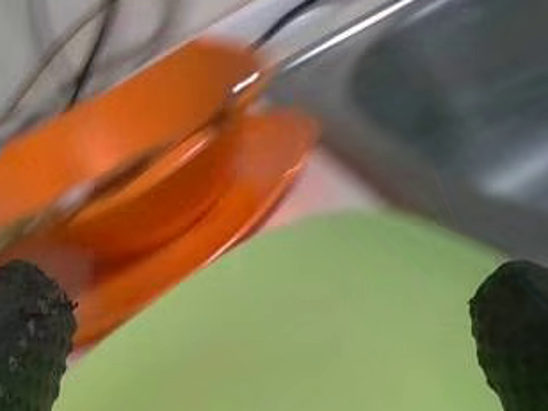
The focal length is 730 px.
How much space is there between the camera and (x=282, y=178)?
379mm

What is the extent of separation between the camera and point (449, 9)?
531 millimetres

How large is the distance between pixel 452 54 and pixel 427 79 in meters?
0.03

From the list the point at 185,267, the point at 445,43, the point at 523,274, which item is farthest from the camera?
the point at 445,43

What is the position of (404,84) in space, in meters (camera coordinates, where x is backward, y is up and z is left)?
(-0.513, 0.082, -0.090)

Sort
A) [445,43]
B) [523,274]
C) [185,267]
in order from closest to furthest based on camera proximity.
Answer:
[523,274] → [185,267] → [445,43]

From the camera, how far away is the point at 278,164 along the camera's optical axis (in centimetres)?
39.2

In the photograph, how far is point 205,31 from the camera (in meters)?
0.59

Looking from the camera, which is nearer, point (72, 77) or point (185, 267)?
point (185, 267)

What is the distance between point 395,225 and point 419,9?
0.943ft

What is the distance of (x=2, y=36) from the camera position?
53.8 cm

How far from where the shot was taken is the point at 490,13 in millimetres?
541

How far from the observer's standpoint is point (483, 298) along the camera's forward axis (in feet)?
0.33

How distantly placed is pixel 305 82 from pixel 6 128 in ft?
0.77

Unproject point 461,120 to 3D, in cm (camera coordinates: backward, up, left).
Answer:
(-54.8, 6.1, -13.8)

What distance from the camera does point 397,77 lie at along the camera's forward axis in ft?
1.67

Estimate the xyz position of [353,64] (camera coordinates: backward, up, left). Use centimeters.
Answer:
(-49.8, 9.3, -5.3)

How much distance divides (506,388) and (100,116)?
0.40m

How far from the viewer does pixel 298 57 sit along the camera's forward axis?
21.31 inches

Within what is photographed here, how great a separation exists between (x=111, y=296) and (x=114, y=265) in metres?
0.03

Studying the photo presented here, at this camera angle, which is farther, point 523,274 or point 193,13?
point 193,13

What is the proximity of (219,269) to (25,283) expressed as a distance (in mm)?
229
